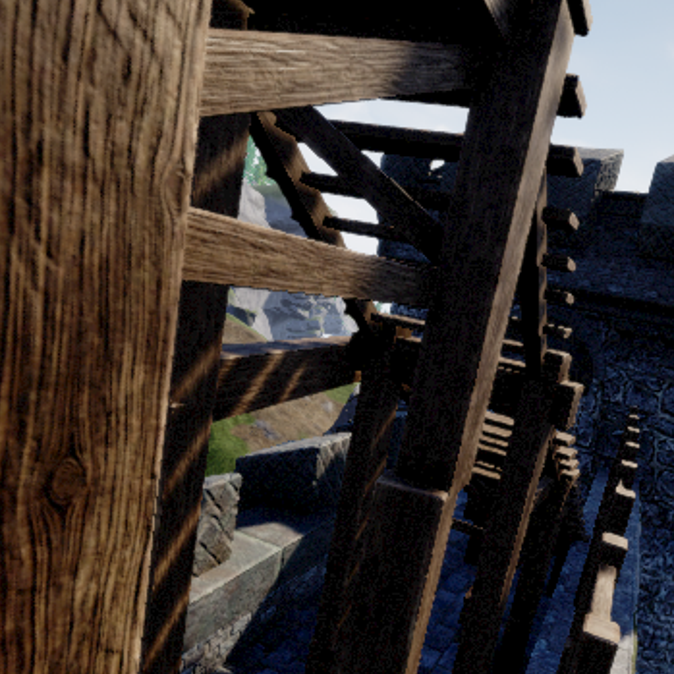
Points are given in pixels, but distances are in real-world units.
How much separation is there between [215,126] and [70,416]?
2487 millimetres

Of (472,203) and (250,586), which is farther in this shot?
(250,586)

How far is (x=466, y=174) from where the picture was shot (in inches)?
92.0

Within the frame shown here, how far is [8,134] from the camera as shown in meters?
0.60

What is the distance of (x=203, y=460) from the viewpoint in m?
3.35

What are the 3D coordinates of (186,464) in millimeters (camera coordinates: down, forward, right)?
(674, 3202, -765)

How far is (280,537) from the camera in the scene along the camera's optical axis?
7.28 m

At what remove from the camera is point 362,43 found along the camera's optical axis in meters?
1.60

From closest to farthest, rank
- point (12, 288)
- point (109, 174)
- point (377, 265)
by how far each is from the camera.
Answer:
point (12, 288)
point (109, 174)
point (377, 265)

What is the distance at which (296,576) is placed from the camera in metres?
7.50

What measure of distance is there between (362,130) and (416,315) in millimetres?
14337

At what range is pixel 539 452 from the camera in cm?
467

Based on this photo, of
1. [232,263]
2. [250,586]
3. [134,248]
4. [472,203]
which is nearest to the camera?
[134,248]

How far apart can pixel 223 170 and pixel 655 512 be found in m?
13.2

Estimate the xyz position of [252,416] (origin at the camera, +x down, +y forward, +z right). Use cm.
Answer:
(584, 4397, -585)

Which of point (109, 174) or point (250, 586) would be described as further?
point (250, 586)

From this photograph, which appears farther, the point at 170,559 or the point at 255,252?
the point at 170,559

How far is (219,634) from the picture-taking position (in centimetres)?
614

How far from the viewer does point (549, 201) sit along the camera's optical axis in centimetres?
1399

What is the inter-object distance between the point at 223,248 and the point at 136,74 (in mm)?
574

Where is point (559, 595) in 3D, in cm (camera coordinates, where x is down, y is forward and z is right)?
(313, 687, 269)

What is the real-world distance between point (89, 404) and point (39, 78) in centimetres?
32

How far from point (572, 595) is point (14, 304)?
774 cm
